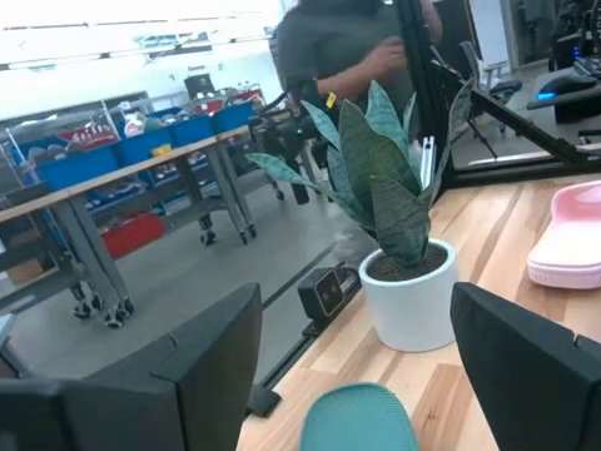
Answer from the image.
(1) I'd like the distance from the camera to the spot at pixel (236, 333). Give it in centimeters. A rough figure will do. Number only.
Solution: 8
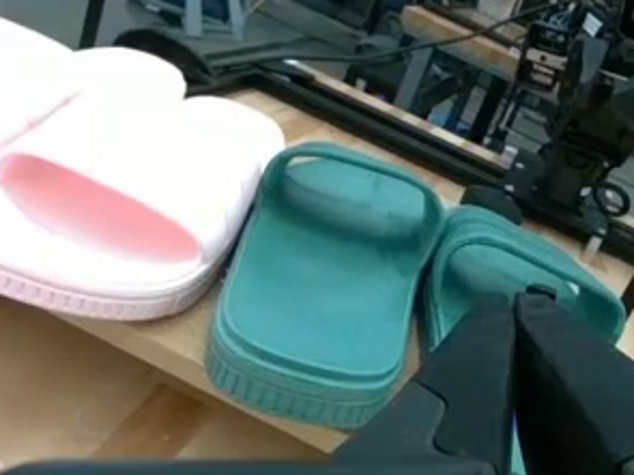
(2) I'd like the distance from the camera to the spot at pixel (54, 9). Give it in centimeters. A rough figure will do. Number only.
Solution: 324
